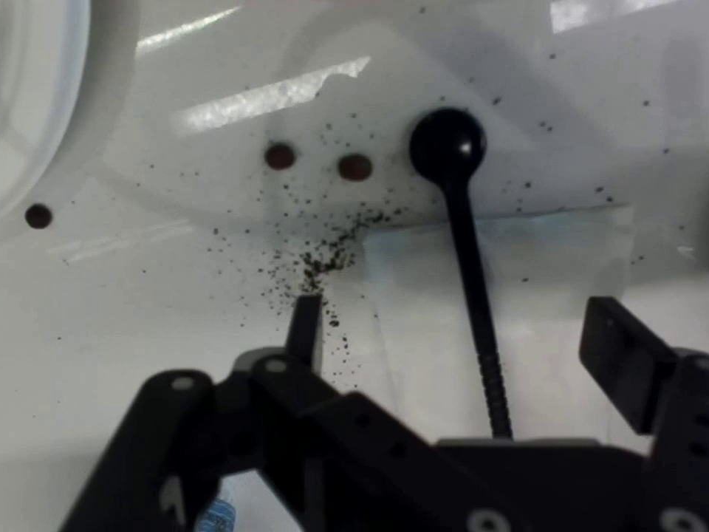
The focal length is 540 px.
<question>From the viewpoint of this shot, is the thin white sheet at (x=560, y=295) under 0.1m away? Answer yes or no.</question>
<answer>No</answer>
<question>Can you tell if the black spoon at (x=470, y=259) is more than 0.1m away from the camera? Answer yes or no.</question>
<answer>Yes</answer>
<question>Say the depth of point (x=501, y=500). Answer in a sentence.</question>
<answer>In this image, the depth of point (x=501, y=500) is roughly 0.073m.</answer>
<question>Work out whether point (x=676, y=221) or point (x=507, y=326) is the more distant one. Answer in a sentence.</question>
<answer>Of point (x=676, y=221) and point (x=507, y=326), the one sitting further away is point (x=507, y=326).</answer>
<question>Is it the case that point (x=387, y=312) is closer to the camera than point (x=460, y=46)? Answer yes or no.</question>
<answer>No</answer>
